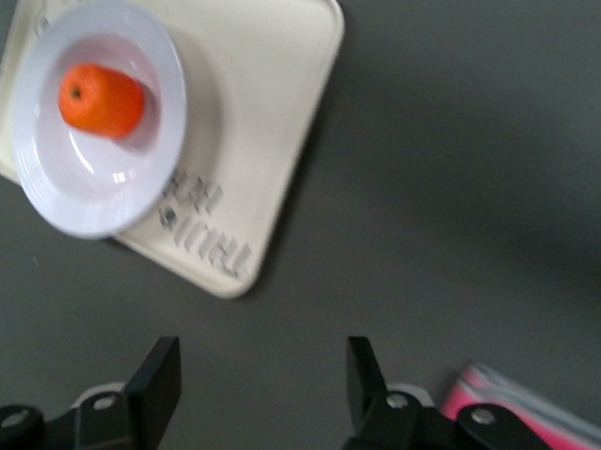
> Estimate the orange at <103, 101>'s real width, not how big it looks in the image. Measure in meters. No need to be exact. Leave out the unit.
0.08
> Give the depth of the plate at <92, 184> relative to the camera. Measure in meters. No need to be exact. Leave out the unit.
0.46
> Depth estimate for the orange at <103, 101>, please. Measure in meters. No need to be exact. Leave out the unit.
0.40
